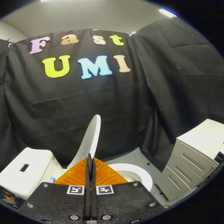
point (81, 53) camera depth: 40 inches
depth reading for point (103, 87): 44 inches
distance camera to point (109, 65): 45 inches
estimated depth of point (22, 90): 29 inches
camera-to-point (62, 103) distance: 38 inches
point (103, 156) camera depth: 46 inches
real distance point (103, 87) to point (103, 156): 38 inches
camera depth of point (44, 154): 15 inches
